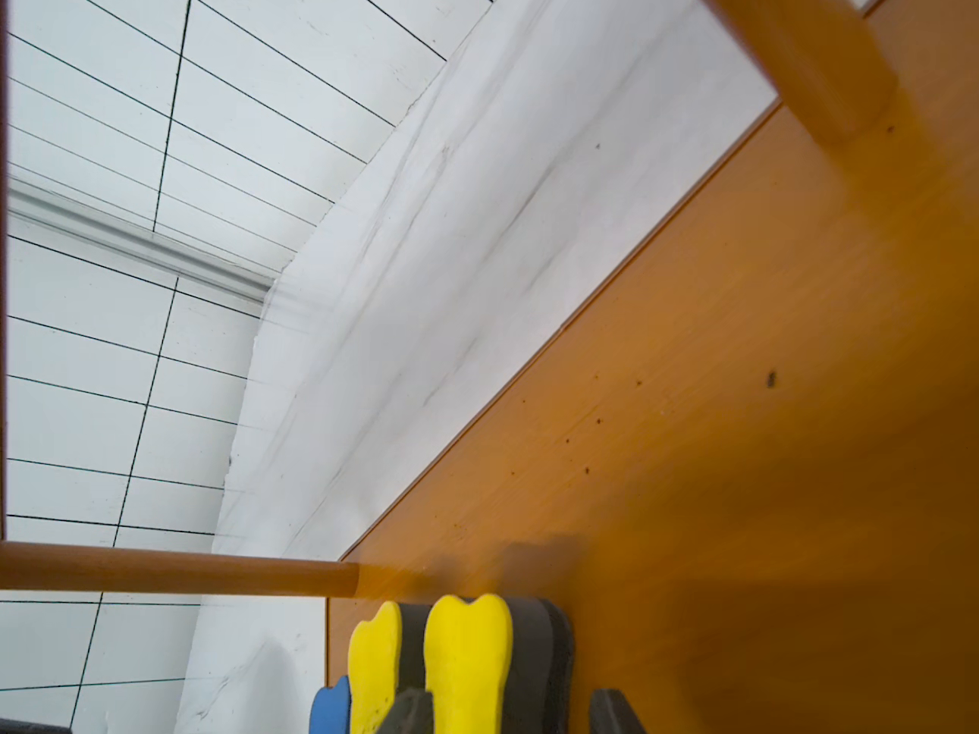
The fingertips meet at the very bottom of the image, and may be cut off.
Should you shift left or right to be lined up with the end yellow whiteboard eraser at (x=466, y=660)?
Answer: Left.
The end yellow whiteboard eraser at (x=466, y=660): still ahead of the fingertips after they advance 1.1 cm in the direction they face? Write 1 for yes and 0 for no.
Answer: 1
